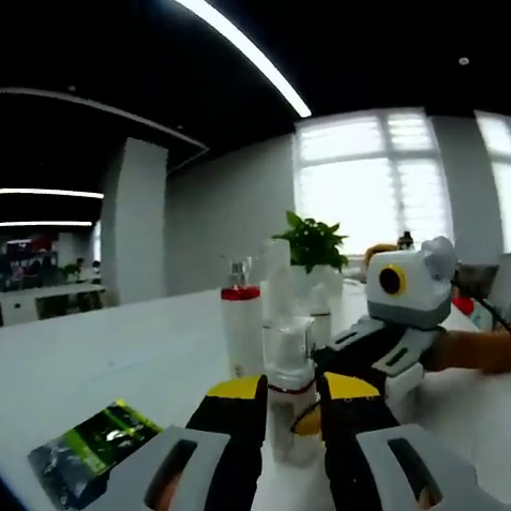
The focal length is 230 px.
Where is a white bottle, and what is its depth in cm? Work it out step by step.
Pixel: (241, 297)
Edges: (223, 320), (261, 318)
Apparent span = sqrt((261 - 223)**2 + (320 - 318)**2) = 38 px
Physical span ~ 4.2 cm
Distance from the camera = focal length * physical span / apparent span = 230 * 4.2 / 38 = 25.4 cm
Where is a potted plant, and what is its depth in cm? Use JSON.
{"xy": [317, 261], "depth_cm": 94.5}
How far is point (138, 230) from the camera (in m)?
2.252
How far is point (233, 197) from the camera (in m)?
2.909
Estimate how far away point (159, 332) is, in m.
0.461
